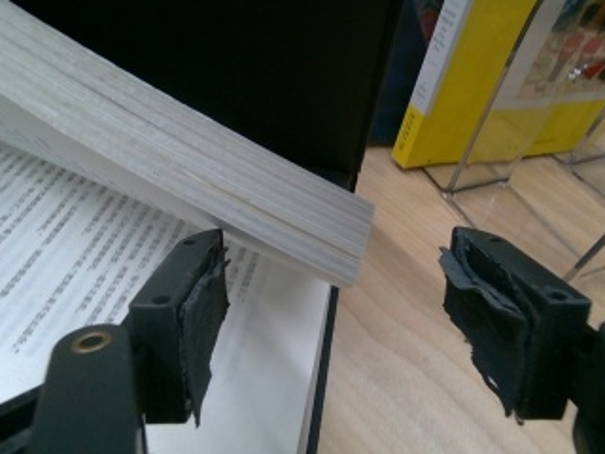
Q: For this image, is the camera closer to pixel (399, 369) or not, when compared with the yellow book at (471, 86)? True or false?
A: true
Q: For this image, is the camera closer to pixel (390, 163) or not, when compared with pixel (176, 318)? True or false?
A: false
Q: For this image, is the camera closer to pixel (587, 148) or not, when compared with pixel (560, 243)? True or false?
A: false
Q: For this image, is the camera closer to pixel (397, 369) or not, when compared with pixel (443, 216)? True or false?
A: true
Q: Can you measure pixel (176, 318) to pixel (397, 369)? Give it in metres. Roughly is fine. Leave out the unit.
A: 0.13
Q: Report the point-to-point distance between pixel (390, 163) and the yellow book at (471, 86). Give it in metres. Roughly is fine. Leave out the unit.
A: 0.07
